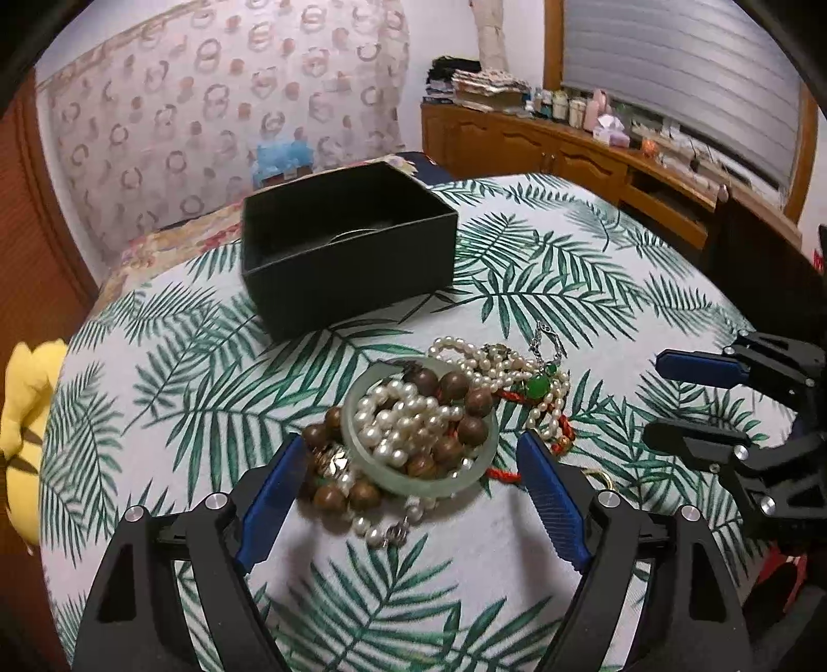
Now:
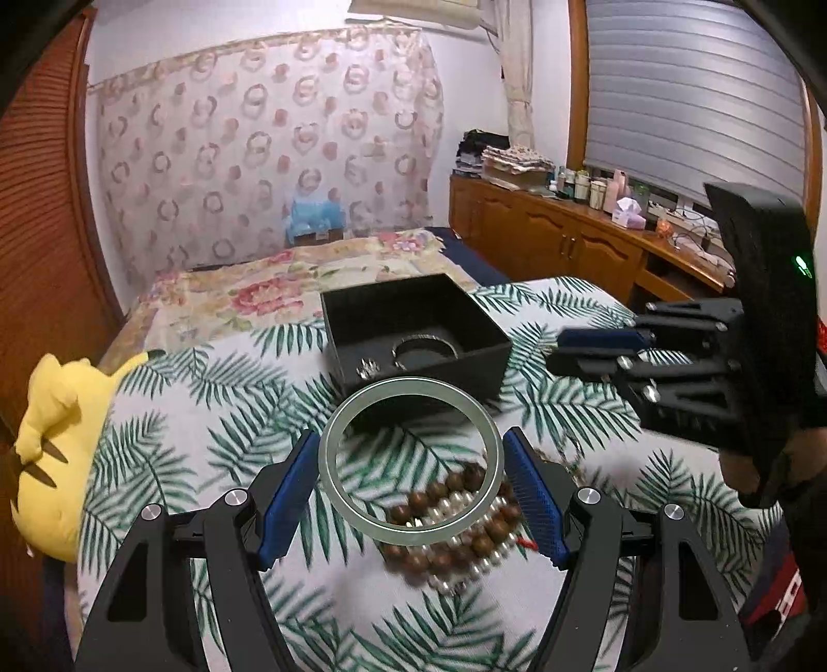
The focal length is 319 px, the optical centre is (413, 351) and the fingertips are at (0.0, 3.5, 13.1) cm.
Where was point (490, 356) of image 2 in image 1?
[430, 231]
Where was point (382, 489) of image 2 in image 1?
[300, 406]
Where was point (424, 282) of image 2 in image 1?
[360, 172]
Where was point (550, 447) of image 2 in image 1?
[520, 343]
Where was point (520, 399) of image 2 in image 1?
[479, 289]
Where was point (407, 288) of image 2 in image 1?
[341, 181]
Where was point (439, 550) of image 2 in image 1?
[361, 480]
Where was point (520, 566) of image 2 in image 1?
[480, 507]
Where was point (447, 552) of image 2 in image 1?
[373, 483]
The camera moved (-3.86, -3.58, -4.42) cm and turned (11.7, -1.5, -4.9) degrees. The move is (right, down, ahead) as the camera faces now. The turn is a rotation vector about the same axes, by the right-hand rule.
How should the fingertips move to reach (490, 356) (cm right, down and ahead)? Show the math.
Match in image 1: (430, 231)
Lens distortion: too large to triangulate
Depth by eye: about 22.7 cm
Right of the camera = (x - centre x) * depth / focal length = (490 - 413) * 22.7 / 319 = 5.5 cm
Down from the camera = (y - centre y) * depth / focal length = (356 - 351) * 22.7 / 319 = 0.4 cm
From the fingertips = (right, down, depth) - fingertips = (5.5, 0.4, 22.7) - (0.0, 3.5, 13.1) = (5.5, -3.1, 9.6) cm
If I closed now, would that point be between the fingertips? no
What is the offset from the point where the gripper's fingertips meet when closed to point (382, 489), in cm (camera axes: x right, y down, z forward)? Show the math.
Match in image 1: (300, 406)
Lens distortion: small
With the camera's turn undone = (300, 406) rotated by (-11.7, 1.5, 4.9) degrees = (296, 465)
Parallax in x = 296 - 382 = -86 px
Pixels from centre = 296 - 413 = -117 px
Depth = (focal length * move right - pixels from centre * move ahead) / parallax = (319 * (-3.86) - (-117) * (-4.42)) / (-86) = (-1231.34 - 517.14) / (-86) = -1748.48 / (-86) = 20.3 cm
Right of the camera: about -2.1 cm
Down from the camera: about 9.4 cm
From the fingertips = (right, down, depth) - fingertips = (-2.1, 9.4, 20.3) - (0.0, 3.5, 13.1) = (-2.1, 5.9, 7.2) cm
If I closed now, would that point be between the fingertips? no
